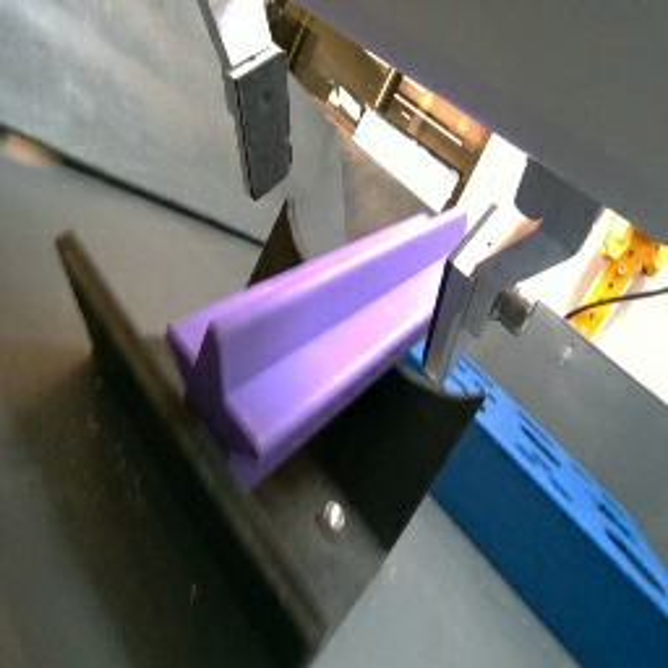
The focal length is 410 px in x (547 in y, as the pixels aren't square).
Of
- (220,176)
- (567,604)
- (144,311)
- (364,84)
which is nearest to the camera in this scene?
(144,311)

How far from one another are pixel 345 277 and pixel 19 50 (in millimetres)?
253

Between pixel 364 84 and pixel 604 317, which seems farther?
pixel 364 84

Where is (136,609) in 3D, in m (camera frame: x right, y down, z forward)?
(-0.048, 0.053, 0.103)

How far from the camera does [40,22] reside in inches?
10.28

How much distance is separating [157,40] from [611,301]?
59.0 centimetres

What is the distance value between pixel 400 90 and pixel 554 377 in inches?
111.53

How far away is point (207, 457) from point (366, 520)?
0.10 m

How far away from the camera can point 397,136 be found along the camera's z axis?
2.60 metres

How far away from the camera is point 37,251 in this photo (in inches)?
7.26

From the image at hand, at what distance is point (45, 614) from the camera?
0.09 metres

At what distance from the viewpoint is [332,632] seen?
5.24 inches

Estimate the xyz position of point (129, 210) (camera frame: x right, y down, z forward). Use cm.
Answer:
(-14.1, -6.6, 28.8)

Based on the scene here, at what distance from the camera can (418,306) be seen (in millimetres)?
158

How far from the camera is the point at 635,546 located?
0.30m

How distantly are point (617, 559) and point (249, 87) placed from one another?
269mm

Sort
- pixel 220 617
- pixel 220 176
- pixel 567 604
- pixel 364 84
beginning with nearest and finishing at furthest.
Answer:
pixel 220 617 → pixel 567 604 → pixel 220 176 → pixel 364 84

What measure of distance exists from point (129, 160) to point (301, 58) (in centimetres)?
320.2

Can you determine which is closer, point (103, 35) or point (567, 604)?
point (567, 604)

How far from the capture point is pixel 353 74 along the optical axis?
2.98m

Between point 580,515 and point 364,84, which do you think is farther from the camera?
point 364,84

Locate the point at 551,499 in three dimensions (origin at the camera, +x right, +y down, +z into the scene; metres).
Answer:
(0.135, 0.075, 0.242)

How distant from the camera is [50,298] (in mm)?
168
